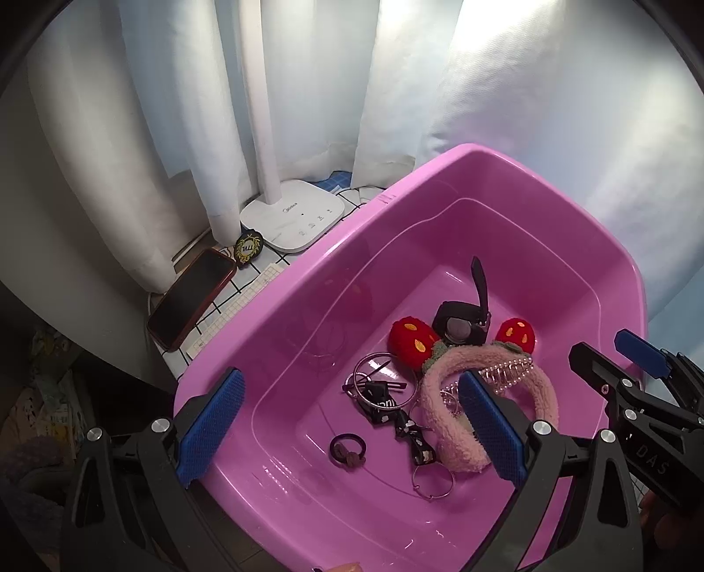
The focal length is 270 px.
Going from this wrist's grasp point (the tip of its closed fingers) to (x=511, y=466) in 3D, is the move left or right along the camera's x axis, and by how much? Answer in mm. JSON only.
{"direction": "right", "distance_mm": 48}

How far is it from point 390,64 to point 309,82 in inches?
4.50

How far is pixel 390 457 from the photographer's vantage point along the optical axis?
24.8 centimetres

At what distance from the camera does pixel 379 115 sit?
31.0 centimetres

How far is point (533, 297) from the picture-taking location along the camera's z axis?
0.297 metres

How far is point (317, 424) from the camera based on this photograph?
26.4 cm

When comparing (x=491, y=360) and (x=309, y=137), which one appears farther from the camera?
(x=309, y=137)

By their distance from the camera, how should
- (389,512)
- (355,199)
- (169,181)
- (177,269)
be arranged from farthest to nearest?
(355,199), (177,269), (169,181), (389,512)

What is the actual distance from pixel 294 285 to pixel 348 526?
15.5 cm

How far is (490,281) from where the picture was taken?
1.102ft

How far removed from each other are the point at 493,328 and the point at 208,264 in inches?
16.45

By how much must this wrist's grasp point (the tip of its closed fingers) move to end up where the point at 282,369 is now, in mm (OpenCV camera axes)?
(-46, 14, 38)

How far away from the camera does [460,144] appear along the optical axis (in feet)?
0.779

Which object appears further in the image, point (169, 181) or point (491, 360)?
point (169, 181)

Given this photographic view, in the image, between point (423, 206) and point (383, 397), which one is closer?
point (423, 206)

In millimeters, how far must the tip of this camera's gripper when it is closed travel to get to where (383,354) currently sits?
180

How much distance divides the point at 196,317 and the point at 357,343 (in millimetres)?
220

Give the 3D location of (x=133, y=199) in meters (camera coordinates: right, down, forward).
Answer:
(-0.280, -0.121, 0.244)

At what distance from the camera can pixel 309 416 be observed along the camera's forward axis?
26.7 cm

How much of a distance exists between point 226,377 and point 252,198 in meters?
0.390

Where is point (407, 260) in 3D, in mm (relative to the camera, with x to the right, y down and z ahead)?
(54, -33, 260)

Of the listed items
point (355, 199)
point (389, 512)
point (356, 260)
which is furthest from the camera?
point (355, 199)

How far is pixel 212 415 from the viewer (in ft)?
0.259

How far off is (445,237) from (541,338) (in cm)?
20.2

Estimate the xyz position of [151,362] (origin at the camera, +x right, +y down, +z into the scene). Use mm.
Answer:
(-454, 154, 472)

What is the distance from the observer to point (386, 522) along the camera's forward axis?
0.664 ft

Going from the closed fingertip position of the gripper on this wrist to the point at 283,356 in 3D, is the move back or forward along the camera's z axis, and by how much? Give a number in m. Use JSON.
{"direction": "forward", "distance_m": 0.031}
